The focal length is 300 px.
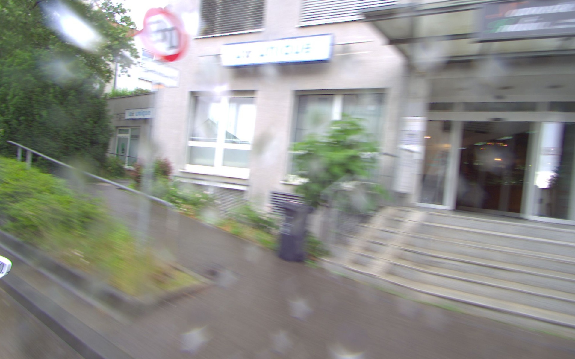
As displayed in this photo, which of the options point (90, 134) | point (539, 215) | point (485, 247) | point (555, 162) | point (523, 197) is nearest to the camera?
point (485, 247)

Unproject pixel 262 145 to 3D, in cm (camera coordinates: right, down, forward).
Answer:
(-73, -110, 804)

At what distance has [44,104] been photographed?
817 cm

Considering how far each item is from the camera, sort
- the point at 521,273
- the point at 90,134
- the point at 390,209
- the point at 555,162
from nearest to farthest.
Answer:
the point at 521,273
the point at 390,209
the point at 555,162
the point at 90,134

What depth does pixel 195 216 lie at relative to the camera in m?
6.78

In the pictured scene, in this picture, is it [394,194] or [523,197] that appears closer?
[394,194]

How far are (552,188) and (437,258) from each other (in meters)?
5.65

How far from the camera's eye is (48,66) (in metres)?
8.76

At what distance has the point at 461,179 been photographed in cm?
1124

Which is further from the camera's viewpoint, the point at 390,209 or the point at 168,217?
the point at 168,217

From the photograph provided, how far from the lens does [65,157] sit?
8730mm

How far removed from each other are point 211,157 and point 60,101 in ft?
15.1

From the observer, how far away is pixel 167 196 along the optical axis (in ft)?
23.8

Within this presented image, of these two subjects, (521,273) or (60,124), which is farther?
(60,124)

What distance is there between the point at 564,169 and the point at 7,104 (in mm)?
14567

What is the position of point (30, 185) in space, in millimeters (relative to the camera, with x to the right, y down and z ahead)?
(-4355, -24, 4993)

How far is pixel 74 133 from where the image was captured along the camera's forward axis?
356 inches

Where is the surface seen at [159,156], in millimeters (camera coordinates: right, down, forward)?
(-3555, -823, 8132)

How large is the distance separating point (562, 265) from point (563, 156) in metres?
4.88

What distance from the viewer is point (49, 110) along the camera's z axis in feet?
27.3

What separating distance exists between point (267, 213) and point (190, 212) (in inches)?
72.7

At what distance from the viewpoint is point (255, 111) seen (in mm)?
8174

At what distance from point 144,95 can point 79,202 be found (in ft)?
51.6
